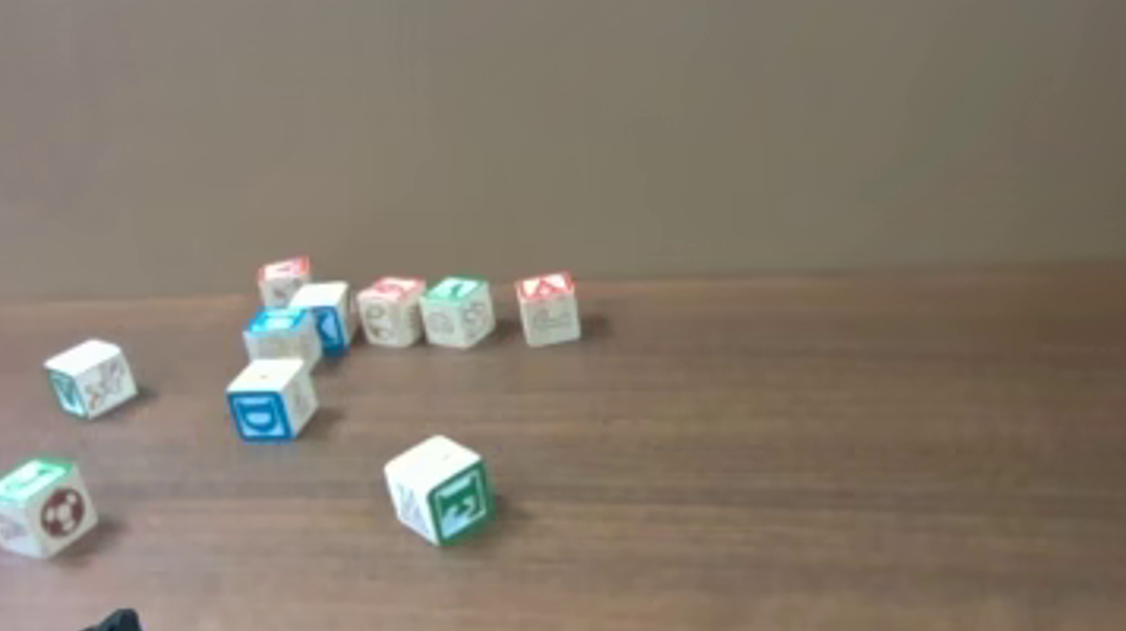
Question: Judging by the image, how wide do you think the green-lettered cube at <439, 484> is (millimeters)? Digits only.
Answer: 40

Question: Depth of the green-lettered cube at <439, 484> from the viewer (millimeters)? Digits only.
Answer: 411

